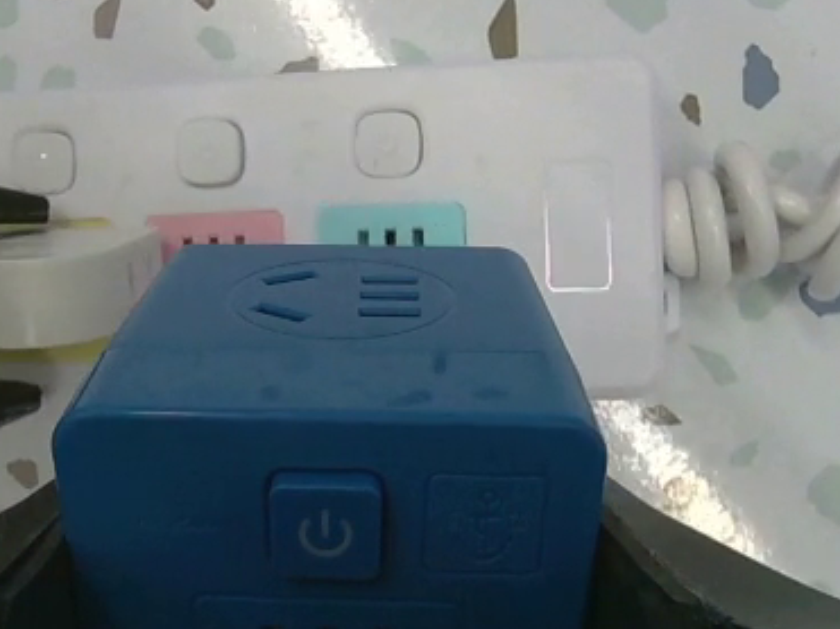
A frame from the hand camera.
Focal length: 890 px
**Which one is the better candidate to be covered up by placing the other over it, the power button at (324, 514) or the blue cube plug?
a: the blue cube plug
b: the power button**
b

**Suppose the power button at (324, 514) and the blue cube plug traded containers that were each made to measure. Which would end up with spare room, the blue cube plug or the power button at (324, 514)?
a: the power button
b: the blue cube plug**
a

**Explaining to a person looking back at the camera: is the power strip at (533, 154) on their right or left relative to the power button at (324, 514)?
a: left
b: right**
a

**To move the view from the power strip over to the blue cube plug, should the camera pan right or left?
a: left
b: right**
a

